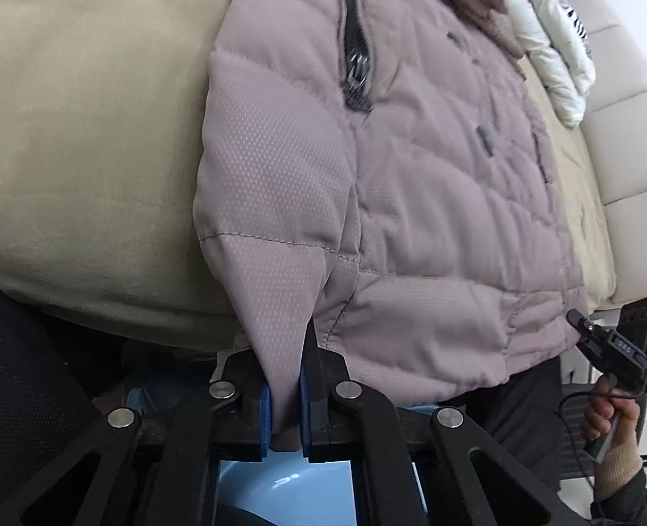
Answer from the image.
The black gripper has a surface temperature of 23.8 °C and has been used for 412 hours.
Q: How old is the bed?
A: Can't tell from the photo.
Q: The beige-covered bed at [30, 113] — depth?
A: The depth at the beige-covered bed at [30, 113] is 3.6 inches.
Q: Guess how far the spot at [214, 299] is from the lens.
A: The spot at [214, 299] appears at a camera distance of 5.1 inches.
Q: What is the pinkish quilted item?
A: Jacket
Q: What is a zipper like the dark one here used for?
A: It is used to open and close an opening, such as a pocket.
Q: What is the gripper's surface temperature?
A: The gripper's surface temperature is 23.8 °C.
